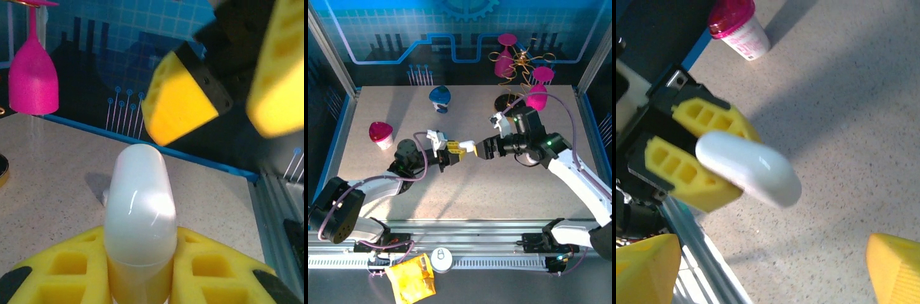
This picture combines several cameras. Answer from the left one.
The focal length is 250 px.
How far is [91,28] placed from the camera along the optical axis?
26.60 inches

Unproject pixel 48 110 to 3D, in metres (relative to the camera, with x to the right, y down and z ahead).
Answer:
(-0.178, -0.071, 0.413)

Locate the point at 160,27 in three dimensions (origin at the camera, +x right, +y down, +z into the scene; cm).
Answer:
(2.0, -32.2, 63.6)

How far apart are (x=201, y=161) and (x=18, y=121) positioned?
0.55m

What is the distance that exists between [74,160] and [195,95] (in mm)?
441

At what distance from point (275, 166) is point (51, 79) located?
612 millimetres

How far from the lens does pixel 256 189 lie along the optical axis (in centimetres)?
66.1

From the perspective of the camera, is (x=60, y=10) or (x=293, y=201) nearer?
(x=293, y=201)

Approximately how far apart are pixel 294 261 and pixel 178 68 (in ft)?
1.35

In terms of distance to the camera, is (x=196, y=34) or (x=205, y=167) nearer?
(x=196, y=34)

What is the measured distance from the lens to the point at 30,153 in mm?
552

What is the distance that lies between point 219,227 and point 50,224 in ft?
0.97

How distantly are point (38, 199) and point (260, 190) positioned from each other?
1.734 ft

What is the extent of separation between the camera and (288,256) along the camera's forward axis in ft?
1.42

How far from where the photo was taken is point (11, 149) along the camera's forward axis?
548mm

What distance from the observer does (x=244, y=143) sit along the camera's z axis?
2.278ft

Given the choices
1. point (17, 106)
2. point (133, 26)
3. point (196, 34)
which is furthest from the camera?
point (133, 26)

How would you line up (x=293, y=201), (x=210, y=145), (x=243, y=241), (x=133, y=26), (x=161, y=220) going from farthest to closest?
(x=210, y=145)
(x=133, y=26)
(x=293, y=201)
(x=243, y=241)
(x=161, y=220)

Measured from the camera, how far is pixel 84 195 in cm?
45.9

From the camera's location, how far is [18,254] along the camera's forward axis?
318mm

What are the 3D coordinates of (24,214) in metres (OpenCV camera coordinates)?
(-0.204, 0.101, 0.381)

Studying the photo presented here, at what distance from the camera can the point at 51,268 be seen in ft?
0.20

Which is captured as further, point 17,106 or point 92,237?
point 17,106
